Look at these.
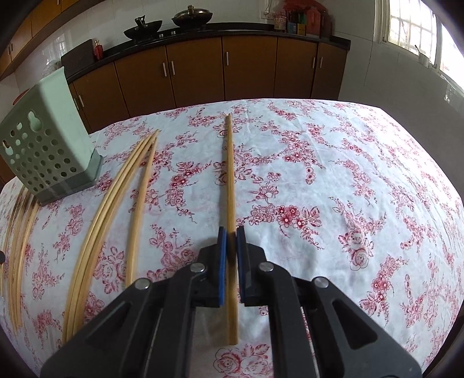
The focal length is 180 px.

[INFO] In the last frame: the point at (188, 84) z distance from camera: 1060 millimetres
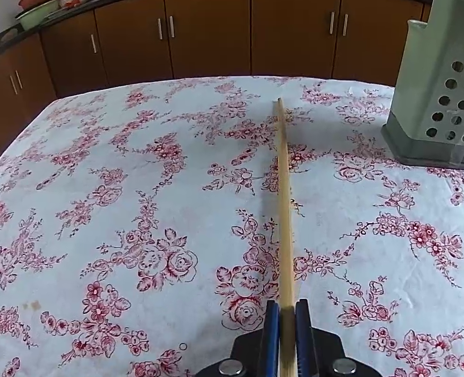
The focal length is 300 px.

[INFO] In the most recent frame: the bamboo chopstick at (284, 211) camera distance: 157 millimetres
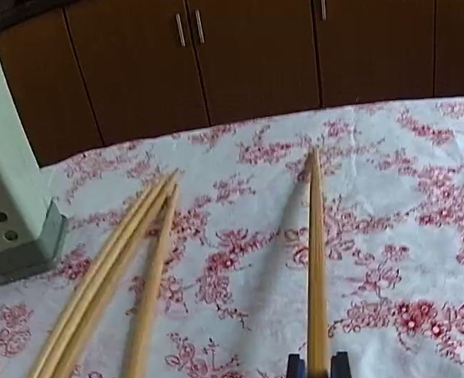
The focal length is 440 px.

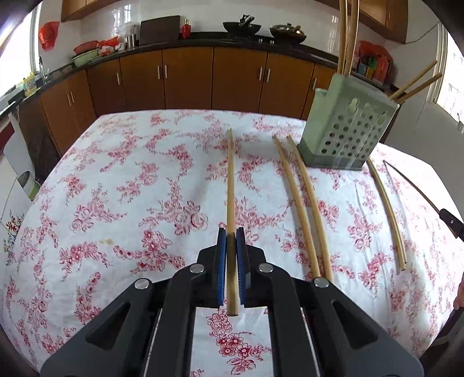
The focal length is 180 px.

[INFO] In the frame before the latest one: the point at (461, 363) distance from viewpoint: 145 millimetres
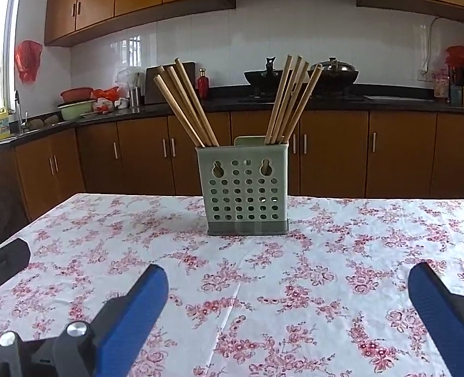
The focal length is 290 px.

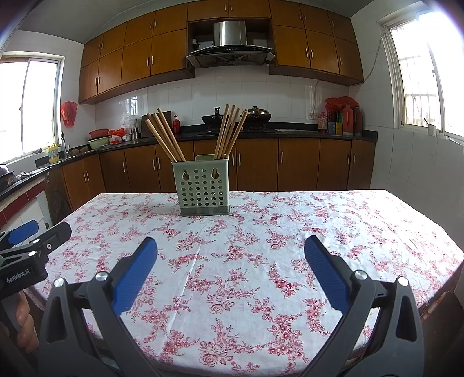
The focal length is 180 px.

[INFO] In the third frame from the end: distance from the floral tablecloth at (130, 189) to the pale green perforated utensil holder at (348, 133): 285 millimetres
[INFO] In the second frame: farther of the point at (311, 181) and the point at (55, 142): the point at (55, 142)
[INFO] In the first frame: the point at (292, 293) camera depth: 58 millimetres
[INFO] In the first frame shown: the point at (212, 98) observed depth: 1192 millimetres
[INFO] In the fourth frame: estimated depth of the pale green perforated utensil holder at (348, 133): 197 millimetres
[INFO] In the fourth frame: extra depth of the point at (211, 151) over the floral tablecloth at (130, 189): 57 millimetres
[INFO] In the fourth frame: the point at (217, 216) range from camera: 173 millimetres
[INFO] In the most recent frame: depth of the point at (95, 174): 1482 millimetres
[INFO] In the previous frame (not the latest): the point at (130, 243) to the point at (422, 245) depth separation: 93 millimetres
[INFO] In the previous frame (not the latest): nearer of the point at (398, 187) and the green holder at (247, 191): the green holder at (247, 191)
